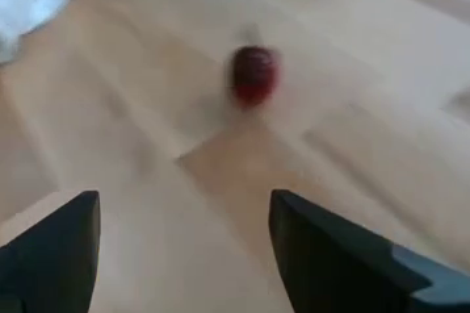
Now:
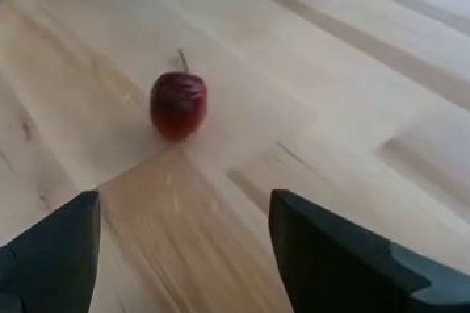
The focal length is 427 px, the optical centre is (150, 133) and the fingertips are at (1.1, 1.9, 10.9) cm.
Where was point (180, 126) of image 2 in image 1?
[254, 96]
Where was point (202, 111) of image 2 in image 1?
[275, 79]
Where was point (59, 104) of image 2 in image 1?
[144, 83]
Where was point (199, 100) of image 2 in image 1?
[272, 69]
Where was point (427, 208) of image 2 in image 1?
out of view
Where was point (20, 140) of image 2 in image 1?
[115, 117]
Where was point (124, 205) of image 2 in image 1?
[210, 169]
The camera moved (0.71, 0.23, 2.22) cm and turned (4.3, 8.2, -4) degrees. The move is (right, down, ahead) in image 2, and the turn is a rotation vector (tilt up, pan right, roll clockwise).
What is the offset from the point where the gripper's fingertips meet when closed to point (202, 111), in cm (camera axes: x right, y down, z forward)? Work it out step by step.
In image 1: (275, 79)
Lens distortion: small
Without the rotation = (275, 79) rotated by (-4.3, -8.2, 4) degrees = (213, 119)
Disparity in x = 213 − 202 = 11 px
Pixels from centre = 213 − 150 = 63 px
Depth = (focal length × move right − pixels from centre × move ahead) / disparity = (427 × 0.71 − 63 × 2.22) / 11 = (303.17 − 139.86) / 11 = 163.31 / 11 = 14.8 cm
Right of the camera = (x − centre x) × depth / focal length = (202 − 150) × 14.8 / 427 = 1.8 cm
Down from the camera = (y − centre y) × depth / focal length = (111 − 133) × 14.8 / 427 = -0.8 cm
Offset = (right, down, depth) − fingertips = (1.8, -0.8, 14.8) − (1.1, 1.9, 10.9) = (0.7, -2.7, 3.9) cm
Would the fingertips close on that exact spot? no
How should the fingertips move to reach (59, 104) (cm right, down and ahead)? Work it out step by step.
In image 1: (144, 83)
Lens distortion: small
Without the rotation = (144, 83) rotated by (-4.3, -8.2, 4) degrees = (85, 112)
Disparity in x = 85 − 59 = 26 px
Pixels from centre = 85 − 150 = -65 px
Depth = (focal length × move right − pixels from centre × move ahead) / disparity = (427 × 0.71 − (-65) × 2.22) / 26 = (303.17 − (-144.3)) / 26 = 447.47 / 26 = 17.2 cm
Right of the camera = (x − centre x) × depth / focal length = (59 − 150) × 17.2 / 427 = -3.7 cm
Down from the camera = (y − centre y) × depth / focal length = (104 − 133) × 17.2 / 427 = -1.2 cm
Offset = (right, down, depth) − fingertips = (-3.7, -1.2, 17.2) − (1.1, 1.9, 10.9) = (-4.8, -3.1, 6.3) cm
Would the fingertips close on that exact spot? no
